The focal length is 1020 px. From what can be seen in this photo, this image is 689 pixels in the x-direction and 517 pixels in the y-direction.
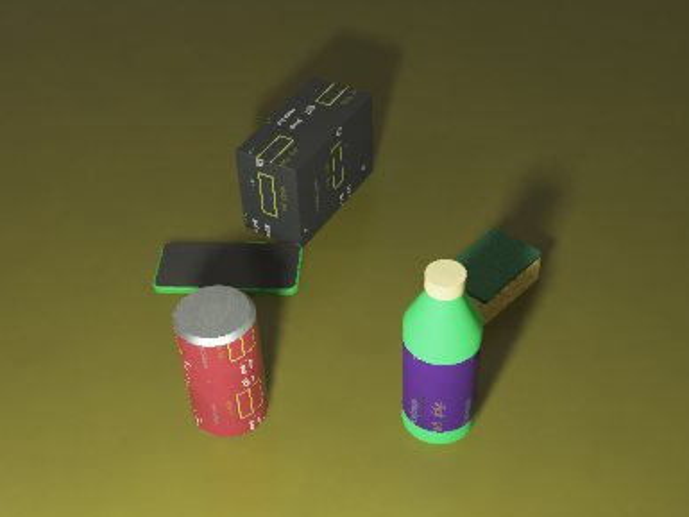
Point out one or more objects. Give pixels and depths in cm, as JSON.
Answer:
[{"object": "sponge", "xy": [498, 271], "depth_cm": 94.0}, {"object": "phone", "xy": [229, 267], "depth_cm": 99.6}, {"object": "bottle", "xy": [441, 356], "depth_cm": 76.9}, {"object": "can", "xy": [222, 360], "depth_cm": 78.3}]

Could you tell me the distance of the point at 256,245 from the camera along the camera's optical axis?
1018 mm

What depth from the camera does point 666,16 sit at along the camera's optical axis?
1.316 meters

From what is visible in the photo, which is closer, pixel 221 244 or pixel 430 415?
pixel 430 415

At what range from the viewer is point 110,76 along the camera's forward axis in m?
1.273

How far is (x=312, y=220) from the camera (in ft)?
3.352

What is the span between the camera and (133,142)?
3.834 feet

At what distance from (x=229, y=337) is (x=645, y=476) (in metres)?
0.345

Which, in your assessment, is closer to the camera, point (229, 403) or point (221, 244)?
point (229, 403)

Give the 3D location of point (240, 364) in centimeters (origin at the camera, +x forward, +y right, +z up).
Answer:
(79.4, -8.1, -8.3)

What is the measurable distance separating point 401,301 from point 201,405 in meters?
0.234

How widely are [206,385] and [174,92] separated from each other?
54.0cm

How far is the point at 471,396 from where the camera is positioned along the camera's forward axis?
2.683 ft

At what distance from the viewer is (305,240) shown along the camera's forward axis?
1022 mm

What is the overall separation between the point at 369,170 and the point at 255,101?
0.200 metres

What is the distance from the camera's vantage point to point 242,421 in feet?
2.749

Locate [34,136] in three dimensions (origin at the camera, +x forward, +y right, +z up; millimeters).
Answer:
(1184, -361, 142)
